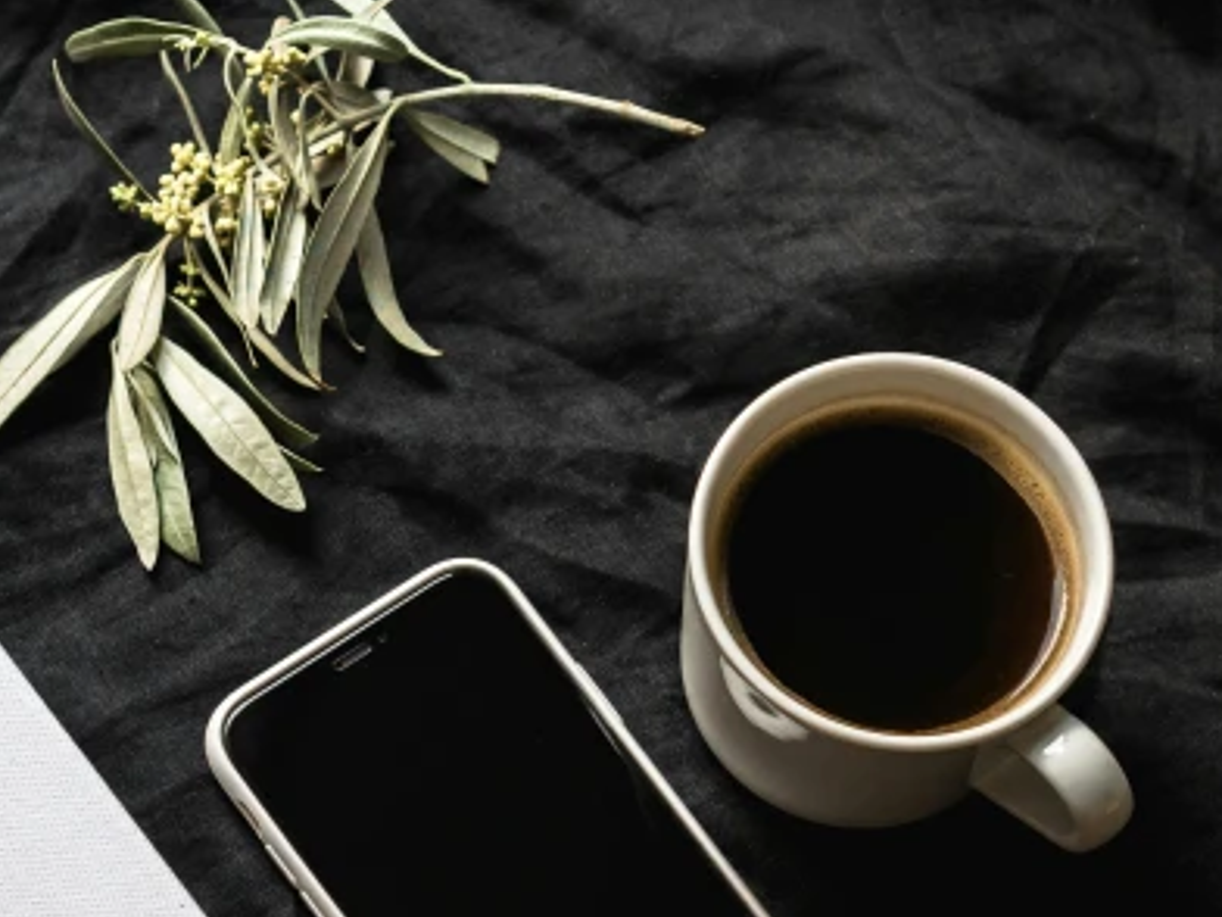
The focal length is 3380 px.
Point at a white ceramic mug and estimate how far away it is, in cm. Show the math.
Pixel: (883, 759)
Opposite edges: (796, 378), (1064, 846)
Apparent size = √((1064 − 796)² + (846 − 378)²) = 539 px
Actual size ≈ 10.8 cm
Distance from the camera = focal length × actual size / apparent size = 3380 × 10.8 / 539 = 67.7 cm
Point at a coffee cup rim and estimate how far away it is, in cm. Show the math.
Pixel: (939, 394)
Opposite edges: (718, 441), (1105, 612)
Apparent size = √((1105 − 718)² + (612 − 441)²) = 423 px
Actual size ≈ 8.5 cm
Distance from the camera = focal length × actual size / apparent size = 3380 × 8.5 / 423 = 67.9 cm
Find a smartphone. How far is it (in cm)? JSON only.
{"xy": [543, 915], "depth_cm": 71.2}
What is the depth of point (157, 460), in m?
0.727
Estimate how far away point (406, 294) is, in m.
0.739
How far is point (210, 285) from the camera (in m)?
0.730
